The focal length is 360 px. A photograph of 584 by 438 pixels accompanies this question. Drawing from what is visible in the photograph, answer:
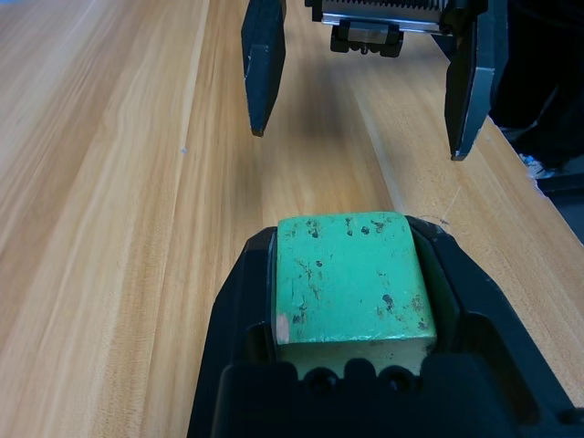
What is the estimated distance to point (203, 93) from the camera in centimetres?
31.9

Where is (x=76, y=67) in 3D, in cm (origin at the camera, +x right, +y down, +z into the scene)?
(-22.6, -16.0, 36.8)

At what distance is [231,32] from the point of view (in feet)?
1.27

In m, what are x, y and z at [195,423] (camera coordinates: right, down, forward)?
(-0.018, 0.036, 0.064)

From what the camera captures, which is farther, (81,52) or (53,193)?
(81,52)

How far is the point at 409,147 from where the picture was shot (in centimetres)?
25.4

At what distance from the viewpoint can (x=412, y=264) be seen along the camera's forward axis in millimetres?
99

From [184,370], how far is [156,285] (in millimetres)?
53

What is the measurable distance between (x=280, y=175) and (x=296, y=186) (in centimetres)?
1.5

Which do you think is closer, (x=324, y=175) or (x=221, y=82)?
(x=324, y=175)

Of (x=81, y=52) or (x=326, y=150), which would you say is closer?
(x=326, y=150)

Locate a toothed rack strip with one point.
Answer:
(388, 8)

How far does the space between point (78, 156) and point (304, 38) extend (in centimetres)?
24.0

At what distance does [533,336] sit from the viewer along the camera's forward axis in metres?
0.17

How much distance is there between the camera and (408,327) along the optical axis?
87 millimetres

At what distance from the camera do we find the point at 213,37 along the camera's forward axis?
38.1cm

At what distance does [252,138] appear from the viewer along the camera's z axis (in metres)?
0.28

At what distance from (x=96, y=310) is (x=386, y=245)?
0.553 ft
